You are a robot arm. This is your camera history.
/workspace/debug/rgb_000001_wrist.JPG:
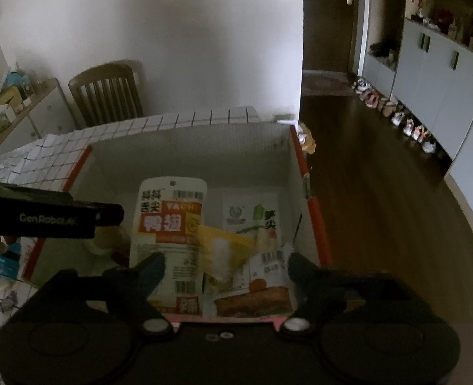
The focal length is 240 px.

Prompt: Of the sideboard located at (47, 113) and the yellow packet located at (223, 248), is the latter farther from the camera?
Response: No.

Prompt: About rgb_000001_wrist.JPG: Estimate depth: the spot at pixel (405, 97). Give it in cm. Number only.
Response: 163.0

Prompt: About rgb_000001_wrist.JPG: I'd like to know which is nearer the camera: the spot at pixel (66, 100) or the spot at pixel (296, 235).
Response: spot at pixel (296, 235)

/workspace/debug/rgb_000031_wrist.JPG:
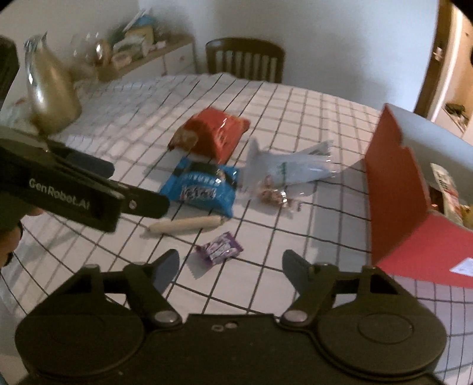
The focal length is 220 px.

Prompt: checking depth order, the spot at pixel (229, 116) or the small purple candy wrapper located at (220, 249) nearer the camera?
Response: small purple candy wrapper located at (220, 249)

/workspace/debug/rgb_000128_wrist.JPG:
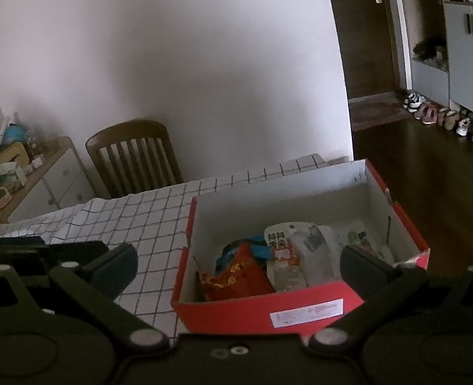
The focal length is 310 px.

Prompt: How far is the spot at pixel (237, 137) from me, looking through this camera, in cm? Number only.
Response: 136.5

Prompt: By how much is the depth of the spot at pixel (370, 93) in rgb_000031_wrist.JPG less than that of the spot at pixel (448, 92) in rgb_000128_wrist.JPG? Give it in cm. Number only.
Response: 111.6

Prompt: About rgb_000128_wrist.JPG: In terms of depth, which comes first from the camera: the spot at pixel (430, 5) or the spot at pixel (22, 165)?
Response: spot at pixel (22, 165)

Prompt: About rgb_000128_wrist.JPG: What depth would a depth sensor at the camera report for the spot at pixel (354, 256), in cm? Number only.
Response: 11.1

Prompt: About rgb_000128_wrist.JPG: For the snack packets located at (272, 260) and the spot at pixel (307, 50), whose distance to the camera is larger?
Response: spot at pixel (307, 50)

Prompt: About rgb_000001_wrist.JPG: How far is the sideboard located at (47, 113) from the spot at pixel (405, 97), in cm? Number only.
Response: 261.8

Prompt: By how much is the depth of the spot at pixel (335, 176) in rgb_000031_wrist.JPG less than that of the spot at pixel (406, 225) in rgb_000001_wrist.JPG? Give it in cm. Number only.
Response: 81.7

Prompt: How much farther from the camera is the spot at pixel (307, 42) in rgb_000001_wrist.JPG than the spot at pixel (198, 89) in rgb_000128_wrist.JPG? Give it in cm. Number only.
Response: 93.3

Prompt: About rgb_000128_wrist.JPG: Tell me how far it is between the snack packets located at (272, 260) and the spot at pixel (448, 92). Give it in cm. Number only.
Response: 246.5

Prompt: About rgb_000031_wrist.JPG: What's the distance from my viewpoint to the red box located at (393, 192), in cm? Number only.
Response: 19.0

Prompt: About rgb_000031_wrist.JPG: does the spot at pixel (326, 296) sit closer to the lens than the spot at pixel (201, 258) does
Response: Yes.

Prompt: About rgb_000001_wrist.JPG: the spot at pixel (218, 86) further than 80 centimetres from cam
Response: Yes.

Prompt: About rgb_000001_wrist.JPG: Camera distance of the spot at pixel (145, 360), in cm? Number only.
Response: 4.0

